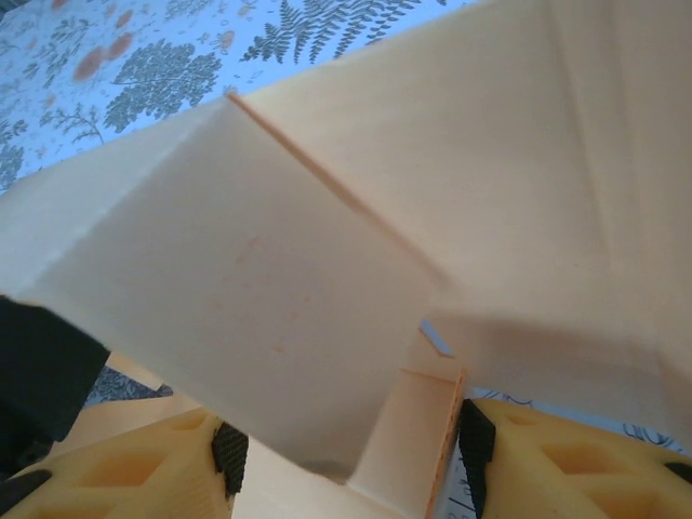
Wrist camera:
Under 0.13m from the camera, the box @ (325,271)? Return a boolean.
True

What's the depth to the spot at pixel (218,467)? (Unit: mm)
75mm

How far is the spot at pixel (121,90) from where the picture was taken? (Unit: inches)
13.7in

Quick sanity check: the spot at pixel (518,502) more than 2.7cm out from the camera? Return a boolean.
True

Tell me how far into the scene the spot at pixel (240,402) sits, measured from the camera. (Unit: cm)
5.5cm

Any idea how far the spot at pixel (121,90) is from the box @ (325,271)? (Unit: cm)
36.6cm

